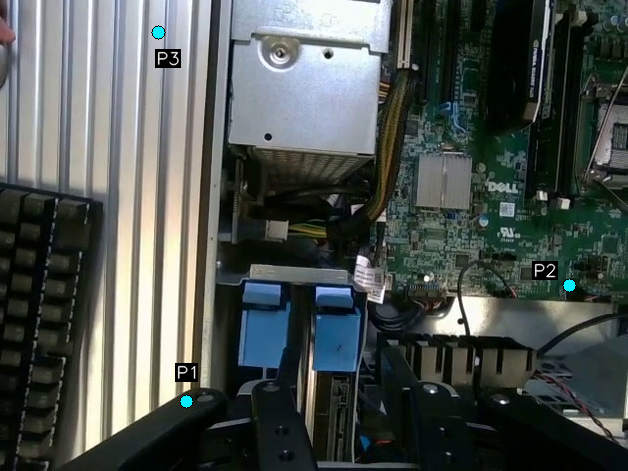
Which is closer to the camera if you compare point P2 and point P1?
point P1

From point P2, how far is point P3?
0.411m

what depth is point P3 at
0.321m

